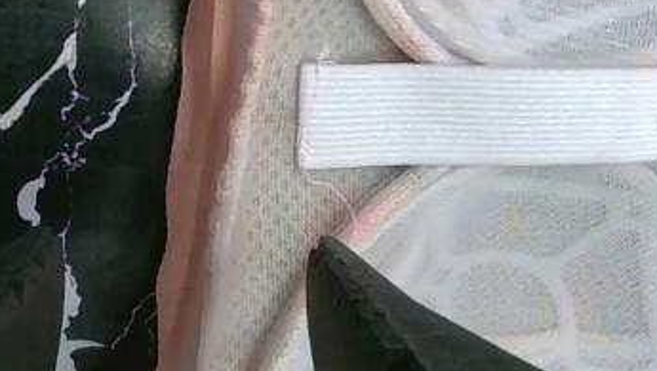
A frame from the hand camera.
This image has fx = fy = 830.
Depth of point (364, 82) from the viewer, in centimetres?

about 17.3 cm

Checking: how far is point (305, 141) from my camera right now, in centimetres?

about 17.0 cm

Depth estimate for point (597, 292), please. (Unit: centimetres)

about 23.7 cm

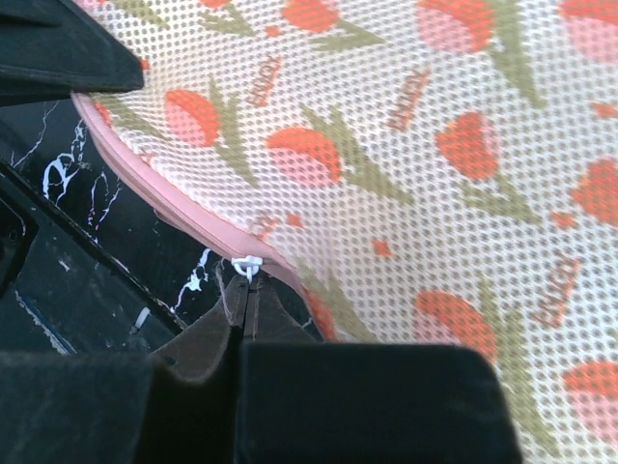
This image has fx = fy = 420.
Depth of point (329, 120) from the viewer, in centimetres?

about 15.4 cm

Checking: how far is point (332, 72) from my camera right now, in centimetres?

about 15.9 cm

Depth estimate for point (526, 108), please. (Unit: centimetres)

about 14.4 cm

